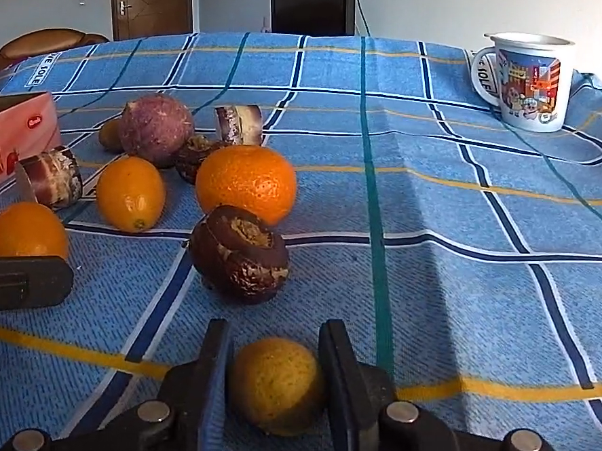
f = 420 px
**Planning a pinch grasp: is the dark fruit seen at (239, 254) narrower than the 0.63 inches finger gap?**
no

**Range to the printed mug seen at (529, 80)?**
The camera is 34.0 centimeters from the printed mug seen at (529, 80).

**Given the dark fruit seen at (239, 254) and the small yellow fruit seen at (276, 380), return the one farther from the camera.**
The dark fruit is deeper.

